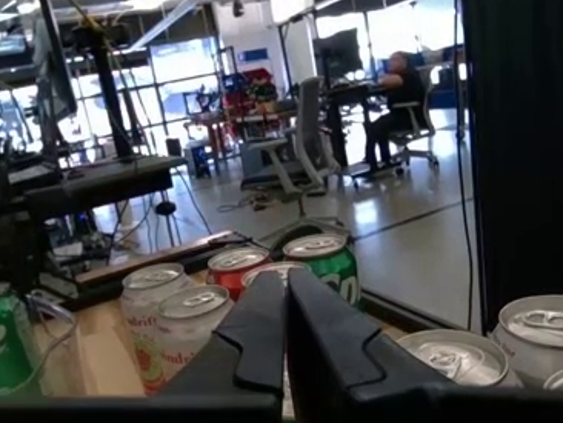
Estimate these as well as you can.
### Taking horizontal pixel position as a number rising toward the right, does the green can located at (320, 249) score higher than the gripped can located at (194, 311)?
yes

### In this photo, which way should my eyes move to go from the gripped can located at (194, 311) to the green can located at (320, 249), left or right?
right

